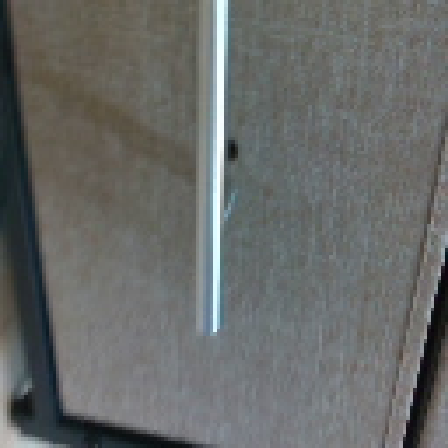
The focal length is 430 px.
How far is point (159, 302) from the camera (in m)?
0.214
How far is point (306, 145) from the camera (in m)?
0.175
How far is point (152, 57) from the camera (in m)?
0.177
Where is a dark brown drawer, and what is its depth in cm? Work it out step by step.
Pixel: (334, 229)
Edges: (40, 224), (425, 224)
Span in pixels = 425 − 40 = 385 px
Physical span ≈ 17.6 cm
Distance from the camera = focal length × physical span ÷ span in pixels = 430 × 17.6 ÷ 385 = 19.7 cm
